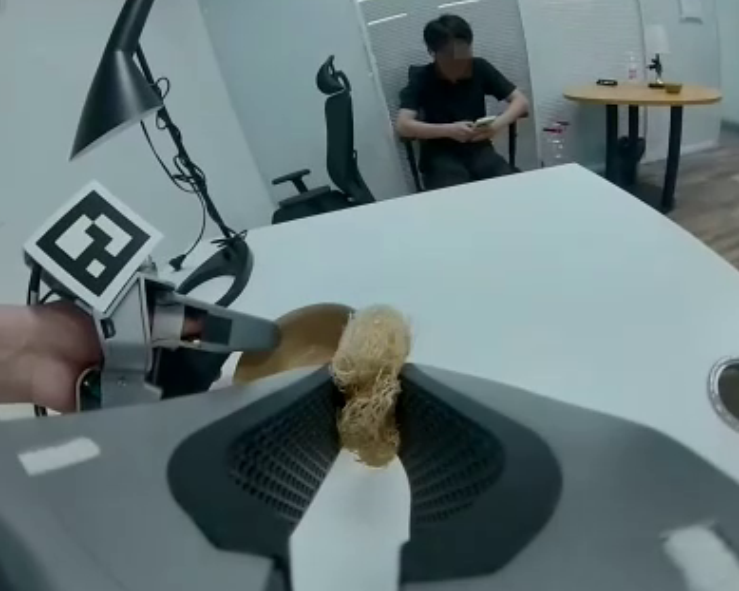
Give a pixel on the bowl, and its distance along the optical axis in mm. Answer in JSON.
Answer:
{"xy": [285, 339], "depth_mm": 255}

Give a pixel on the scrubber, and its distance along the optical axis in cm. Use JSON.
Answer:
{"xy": [367, 384], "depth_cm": 9.9}

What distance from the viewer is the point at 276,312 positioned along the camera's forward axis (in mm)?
354

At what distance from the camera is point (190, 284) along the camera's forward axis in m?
0.452

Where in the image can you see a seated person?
(462, 118)

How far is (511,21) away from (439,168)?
1272mm

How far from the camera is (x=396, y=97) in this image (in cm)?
160.9

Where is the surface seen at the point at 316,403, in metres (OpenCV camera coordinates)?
(-0.017, 0.036, 0.093)

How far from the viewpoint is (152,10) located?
1.021 m

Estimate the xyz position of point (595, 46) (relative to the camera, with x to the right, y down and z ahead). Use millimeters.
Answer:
(1578, -1589, 1153)

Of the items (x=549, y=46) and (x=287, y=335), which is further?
(x=549, y=46)

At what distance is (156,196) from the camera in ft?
4.425

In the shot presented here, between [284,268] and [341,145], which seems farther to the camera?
[341,145]

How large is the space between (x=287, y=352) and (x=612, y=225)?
15.79 inches

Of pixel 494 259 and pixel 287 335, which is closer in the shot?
pixel 287 335

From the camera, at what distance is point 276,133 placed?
182.6cm

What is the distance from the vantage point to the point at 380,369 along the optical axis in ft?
0.325

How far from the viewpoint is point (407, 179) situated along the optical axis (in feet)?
6.468

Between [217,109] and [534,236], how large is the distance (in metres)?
2.257

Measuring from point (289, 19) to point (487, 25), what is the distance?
1.334 meters
